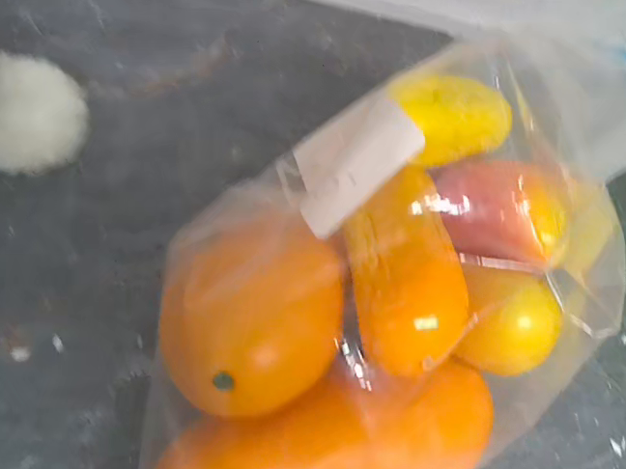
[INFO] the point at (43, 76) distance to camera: 40.6 cm
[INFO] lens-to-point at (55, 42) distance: 45.4 cm
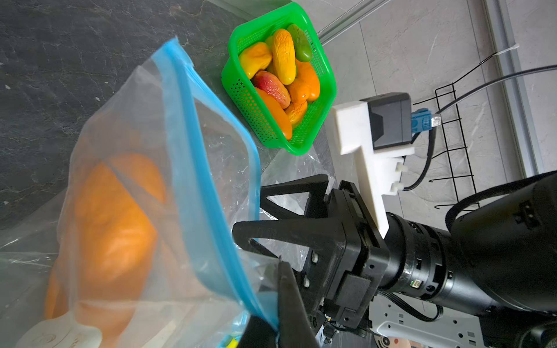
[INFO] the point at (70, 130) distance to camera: 24.1 cm
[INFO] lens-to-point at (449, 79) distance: 55.0 cm
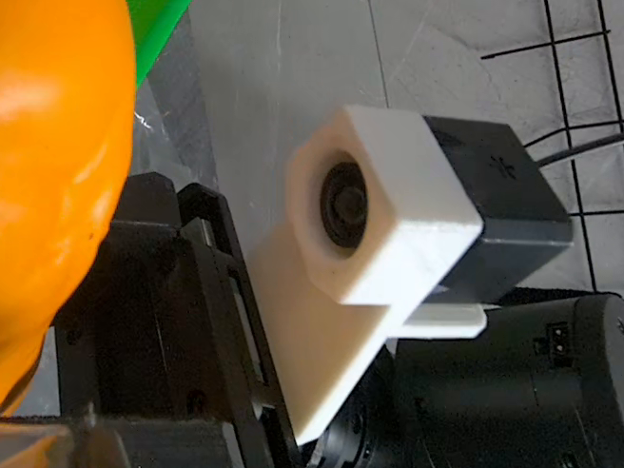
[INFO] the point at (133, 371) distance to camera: 15.9 cm
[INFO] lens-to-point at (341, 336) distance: 17.4 cm
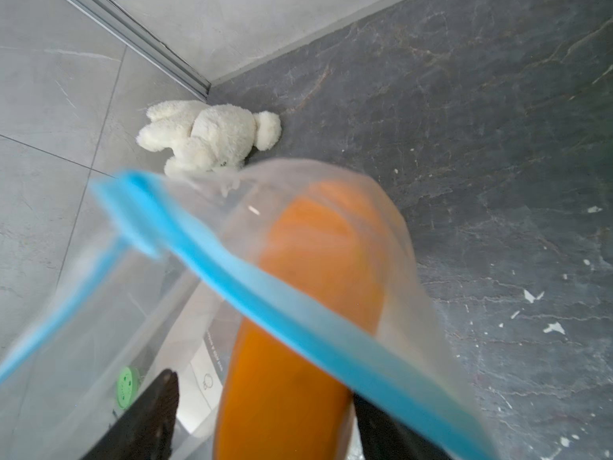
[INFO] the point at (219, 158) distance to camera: 41.2 cm
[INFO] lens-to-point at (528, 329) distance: 23.9 cm
